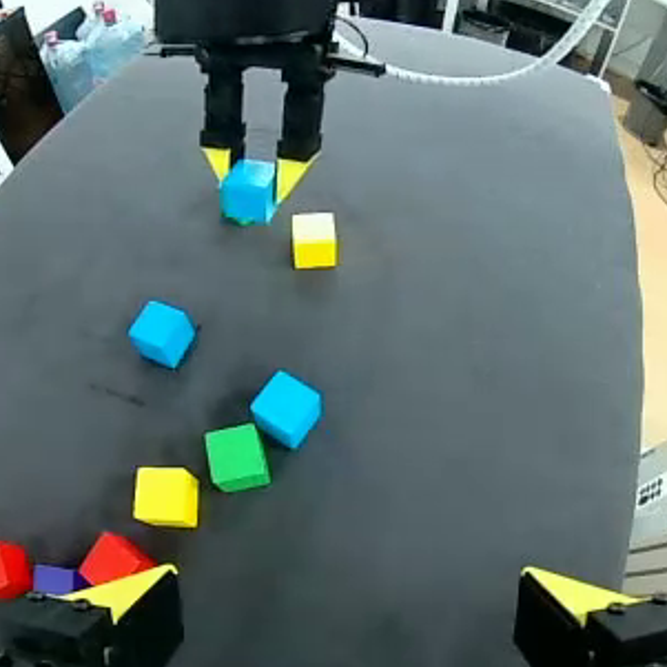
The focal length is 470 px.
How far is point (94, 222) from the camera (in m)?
0.360
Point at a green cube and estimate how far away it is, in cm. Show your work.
Position in the image: (233, 448)
Endpoints: (231, 429), (242, 488)
Size in the image = √((242 - 231)² + (488 - 429)²) = 60 px
True size ≈ 3.4 cm
Depth = focal length × true size / size in the image = 470 × 3.4 / 60 = 26.6 cm
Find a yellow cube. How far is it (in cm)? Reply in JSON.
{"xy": [165, 493], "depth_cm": 24.5}
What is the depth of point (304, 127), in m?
0.236
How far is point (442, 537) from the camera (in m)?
0.271
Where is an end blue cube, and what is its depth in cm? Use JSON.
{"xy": [249, 185], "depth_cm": 26.0}
